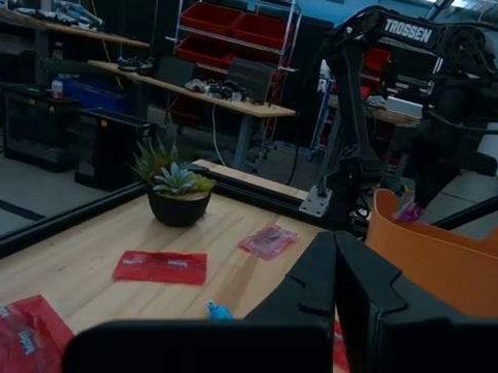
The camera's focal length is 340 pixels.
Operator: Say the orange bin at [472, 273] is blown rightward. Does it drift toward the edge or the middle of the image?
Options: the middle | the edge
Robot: the edge
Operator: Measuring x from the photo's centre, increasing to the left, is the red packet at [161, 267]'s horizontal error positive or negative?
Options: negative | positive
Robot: positive
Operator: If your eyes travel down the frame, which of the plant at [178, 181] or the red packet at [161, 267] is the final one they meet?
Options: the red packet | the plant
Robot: the red packet
